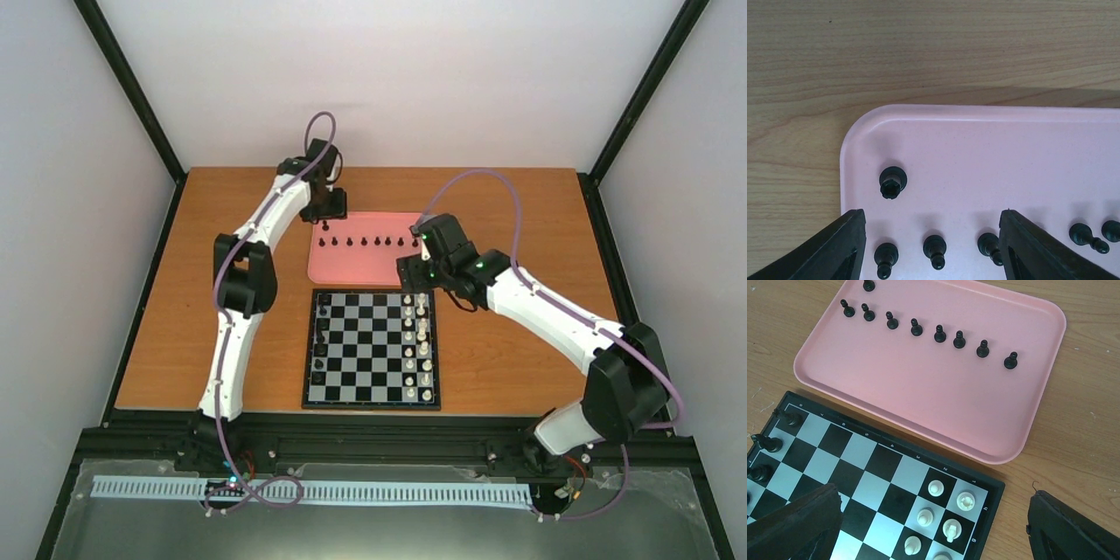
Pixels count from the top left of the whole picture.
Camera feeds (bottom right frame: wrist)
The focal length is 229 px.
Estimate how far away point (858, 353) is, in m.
0.305
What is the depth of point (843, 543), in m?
0.227
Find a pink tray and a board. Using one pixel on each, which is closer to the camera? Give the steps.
Pink tray: at (921, 397), depth ≈ 27.8 cm
Board: at (857, 455), depth ≈ 25.2 cm
Compare the depths: 25.2 < 27.8
Answer: board
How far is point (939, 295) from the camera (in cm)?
31.8
